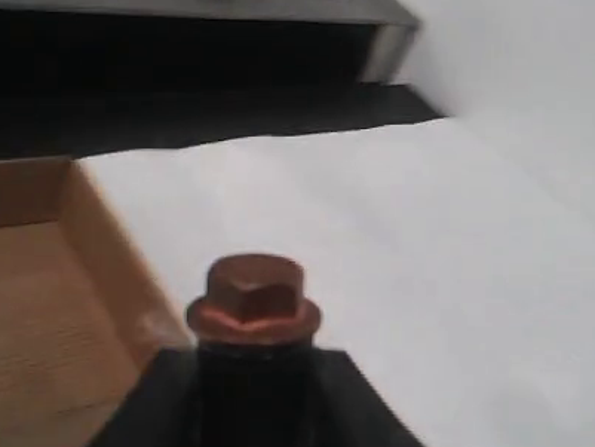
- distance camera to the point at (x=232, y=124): 0.668 m
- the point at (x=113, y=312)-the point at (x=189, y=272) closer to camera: the point at (x=113, y=312)
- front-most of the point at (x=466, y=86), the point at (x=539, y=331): the point at (x=539, y=331)
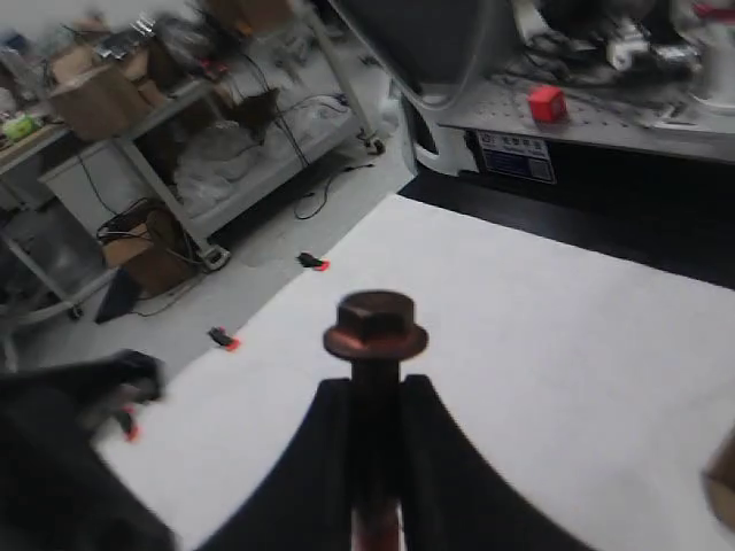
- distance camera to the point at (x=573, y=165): 0.670 m
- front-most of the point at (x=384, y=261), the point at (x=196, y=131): the point at (x=384, y=261)
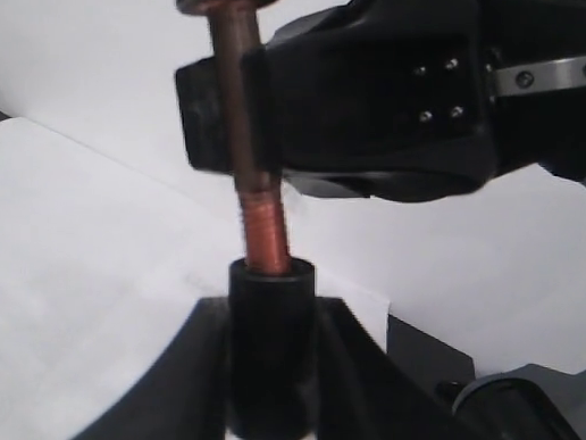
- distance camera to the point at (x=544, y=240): 0.685 m
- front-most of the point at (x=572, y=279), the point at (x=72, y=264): the point at (x=72, y=264)
